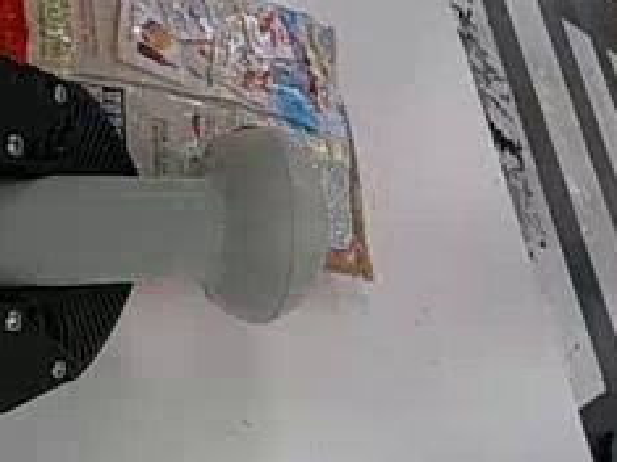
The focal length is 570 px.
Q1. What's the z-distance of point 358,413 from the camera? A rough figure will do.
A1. 0.34 metres

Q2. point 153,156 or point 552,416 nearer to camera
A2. point 153,156

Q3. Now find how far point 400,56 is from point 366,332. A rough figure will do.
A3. 0.27 metres

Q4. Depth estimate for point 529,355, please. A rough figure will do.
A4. 0.50 metres

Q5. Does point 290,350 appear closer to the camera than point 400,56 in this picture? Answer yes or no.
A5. yes

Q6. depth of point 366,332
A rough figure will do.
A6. 0.36 metres

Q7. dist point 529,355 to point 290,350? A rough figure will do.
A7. 0.28 metres

